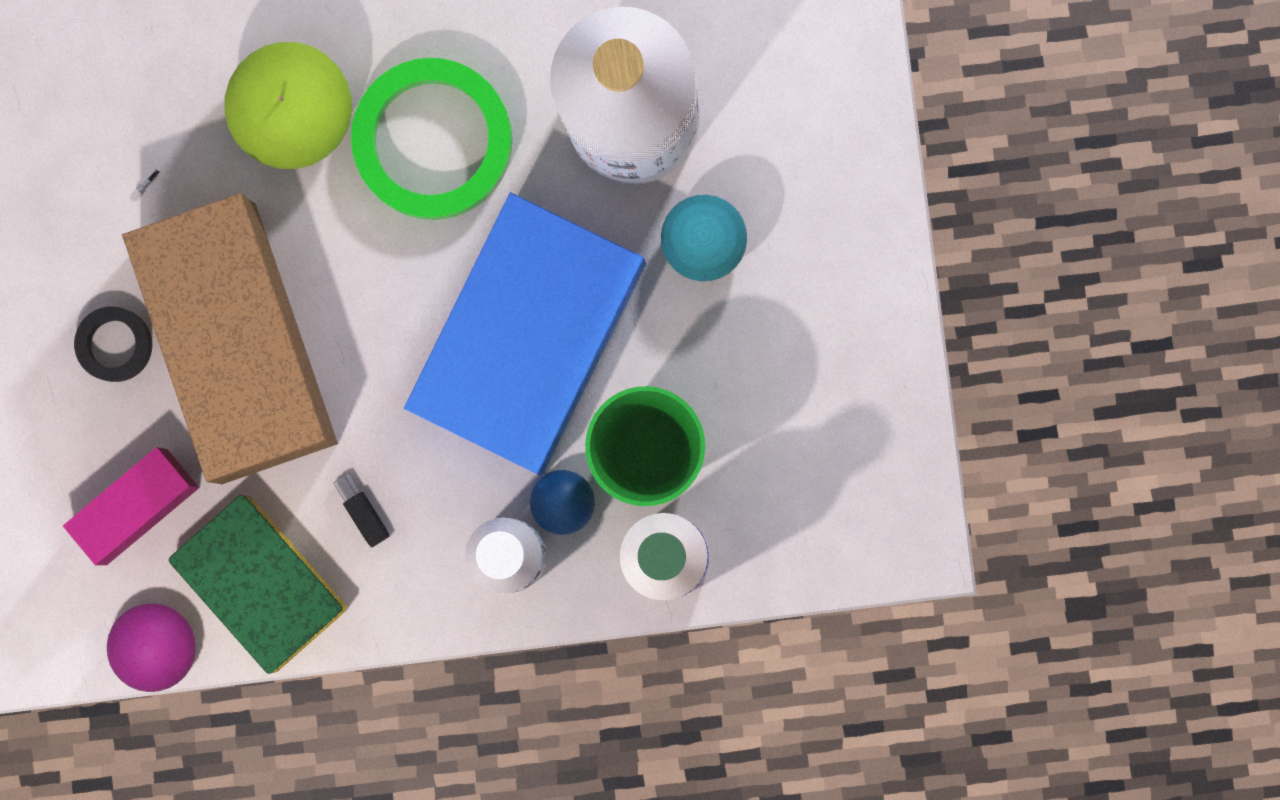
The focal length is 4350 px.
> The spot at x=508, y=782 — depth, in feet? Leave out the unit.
11.4
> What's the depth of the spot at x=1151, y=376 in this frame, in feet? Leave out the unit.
11.4
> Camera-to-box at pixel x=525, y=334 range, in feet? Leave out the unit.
9.2
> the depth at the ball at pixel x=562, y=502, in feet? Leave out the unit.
9.3
